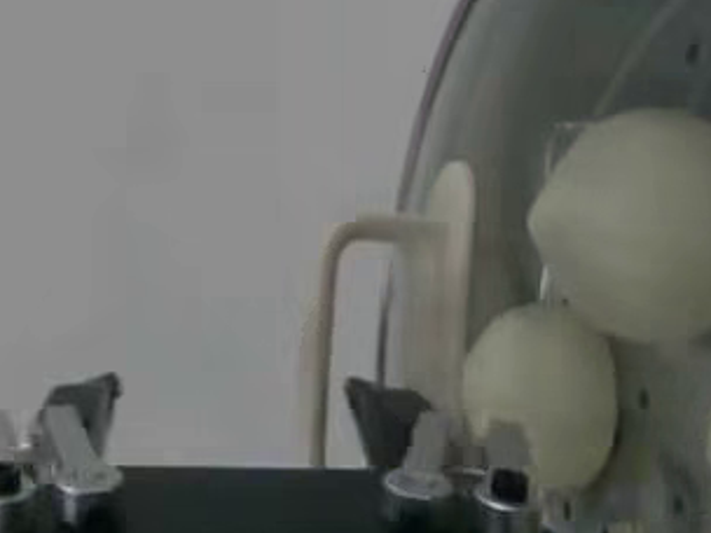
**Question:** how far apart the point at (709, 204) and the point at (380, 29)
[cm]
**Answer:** approx. 32.8 cm

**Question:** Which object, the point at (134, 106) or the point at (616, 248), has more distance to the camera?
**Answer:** the point at (134, 106)

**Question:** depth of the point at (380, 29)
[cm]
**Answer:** approx. 54.3 cm

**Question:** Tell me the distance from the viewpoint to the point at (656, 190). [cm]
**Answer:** approx. 26.7 cm

